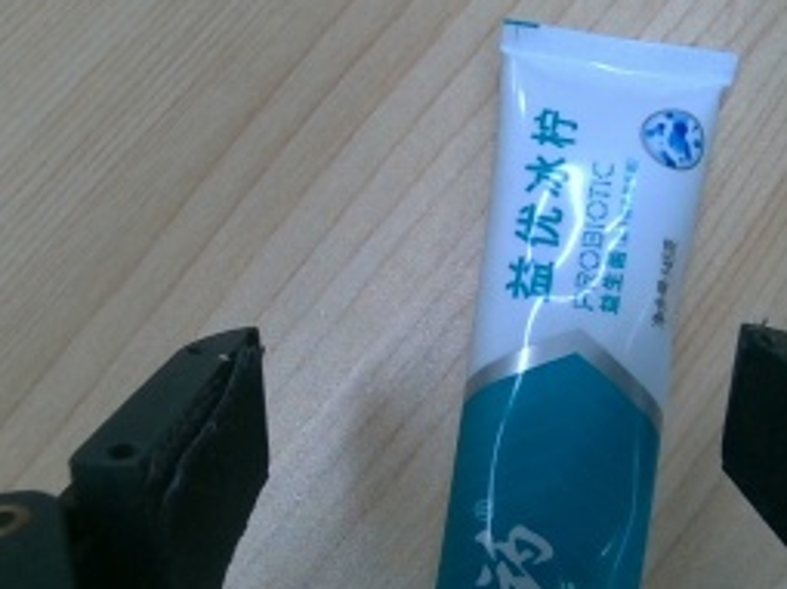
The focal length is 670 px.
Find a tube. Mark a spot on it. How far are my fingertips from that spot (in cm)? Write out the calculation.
Where the fingertips would meet: at (483, 374), depth ~ 11.4 cm
Tube: at (609, 100), depth ~ 12.6 cm
Forward = object depth - fingertip depth = 12.6 - 11.4 = 1.2 cm
Right of the fingertips ~ 2.5 cm
Down from the fingertips ~ -5.1 cm
Distance = sqrt(forward**2 + right**2 + down**2) = sqrt(1.2**2 + 2.5**2 + (-5.1)**2) = 5.8 cm
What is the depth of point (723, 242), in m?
0.133
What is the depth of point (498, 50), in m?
0.144
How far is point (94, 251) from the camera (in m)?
0.150
